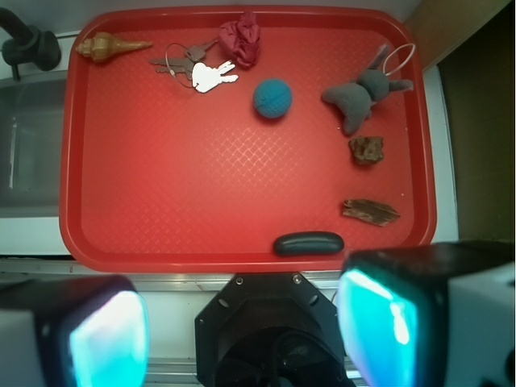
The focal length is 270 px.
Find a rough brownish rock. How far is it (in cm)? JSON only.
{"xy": [368, 149], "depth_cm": 26.8}
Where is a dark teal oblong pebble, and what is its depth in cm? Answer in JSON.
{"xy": [307, 243], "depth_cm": 27.0}
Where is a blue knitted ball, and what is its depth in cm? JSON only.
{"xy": [272, 97], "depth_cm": 26.3}
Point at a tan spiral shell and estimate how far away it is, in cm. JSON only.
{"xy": [110, 48], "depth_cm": 29.2}
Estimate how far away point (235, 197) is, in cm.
29.2
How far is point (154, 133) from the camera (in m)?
0.297
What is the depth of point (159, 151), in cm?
29.5
